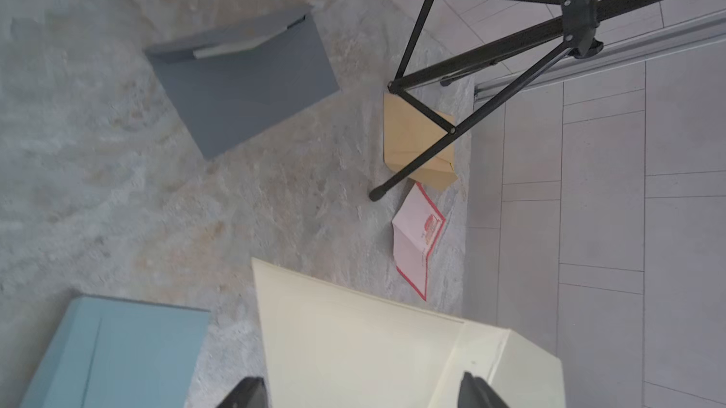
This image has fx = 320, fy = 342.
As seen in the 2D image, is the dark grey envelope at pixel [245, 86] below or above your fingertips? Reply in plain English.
The dark grey envelope at pixel [245, 86] appears above the fingertips in the 2D image.

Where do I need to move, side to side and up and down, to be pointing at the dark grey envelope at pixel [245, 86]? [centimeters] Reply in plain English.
Move the gripper 13.7 cm left and 3.4 cm up.

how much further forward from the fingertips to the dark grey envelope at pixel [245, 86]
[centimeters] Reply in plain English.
Estimated 32.7 cm.

